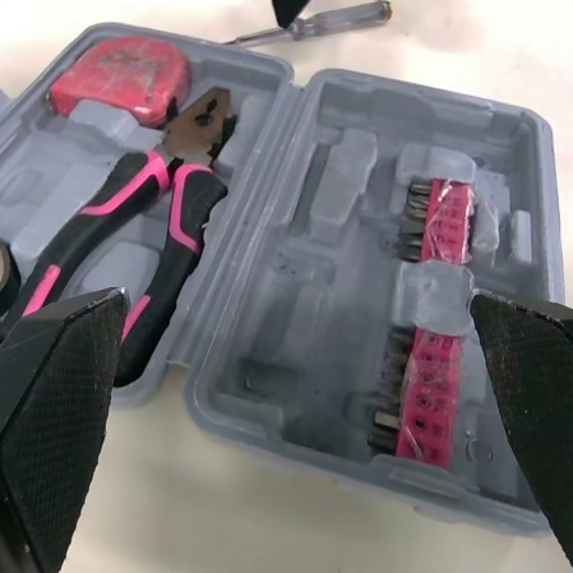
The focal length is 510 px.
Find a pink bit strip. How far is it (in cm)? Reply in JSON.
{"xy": [155, 170], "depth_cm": 21.6}
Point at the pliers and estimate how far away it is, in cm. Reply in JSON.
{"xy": [180, 161], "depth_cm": 22.3}
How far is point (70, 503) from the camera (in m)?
0.07
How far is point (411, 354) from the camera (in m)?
0.17
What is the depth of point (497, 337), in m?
0.10
